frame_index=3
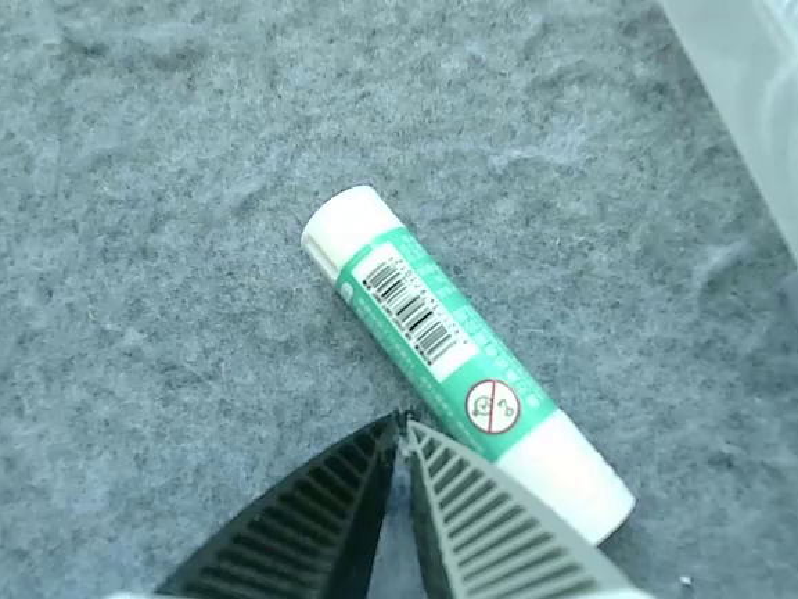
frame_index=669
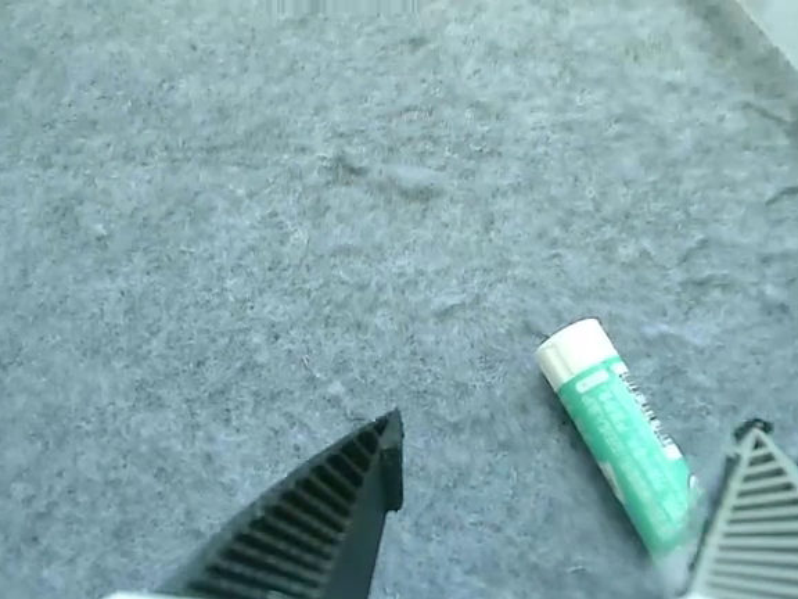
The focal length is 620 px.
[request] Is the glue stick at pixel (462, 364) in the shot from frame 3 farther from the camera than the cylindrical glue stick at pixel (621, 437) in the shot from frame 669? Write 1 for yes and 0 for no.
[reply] 0
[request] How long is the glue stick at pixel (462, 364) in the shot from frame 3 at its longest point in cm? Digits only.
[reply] 8.4
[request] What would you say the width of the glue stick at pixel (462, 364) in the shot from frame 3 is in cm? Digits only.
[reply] 1.9
